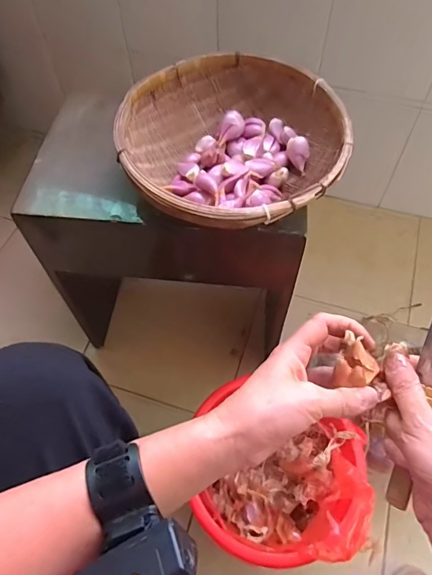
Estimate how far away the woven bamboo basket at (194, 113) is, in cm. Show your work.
Edge pixels: (113, 139), (353, 139)
Actual size ≈ 27.2 cm
Apparent size = 353 - 113 = 240 px
Focal length ≈ 430 px
Distance from the camera = focal length × actual size / apparent size = 430 × 27.2 / 240 = 48.7 cm
